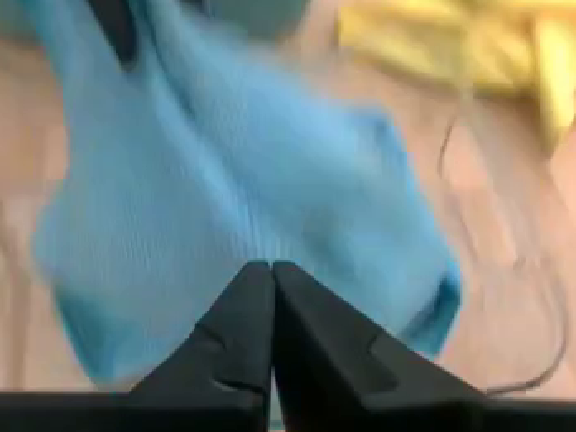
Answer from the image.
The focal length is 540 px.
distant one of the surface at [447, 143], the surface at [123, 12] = surface at [447, 143]
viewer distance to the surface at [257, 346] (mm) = 69
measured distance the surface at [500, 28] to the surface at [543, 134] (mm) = 79
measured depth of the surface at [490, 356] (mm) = 302
